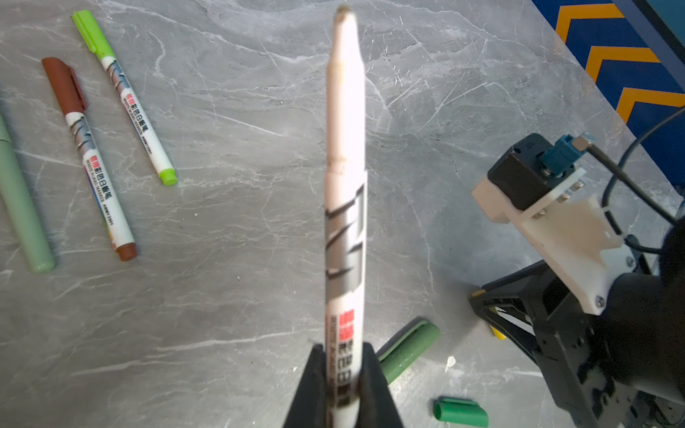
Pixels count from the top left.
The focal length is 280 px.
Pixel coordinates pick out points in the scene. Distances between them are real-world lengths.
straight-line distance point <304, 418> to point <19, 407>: 0.19 m
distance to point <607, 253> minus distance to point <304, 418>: 0.10 m
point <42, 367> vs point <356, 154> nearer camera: point <356, 154>
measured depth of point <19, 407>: 0.15 m
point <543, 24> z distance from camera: 0.43 m
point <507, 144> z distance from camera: 0.33 m
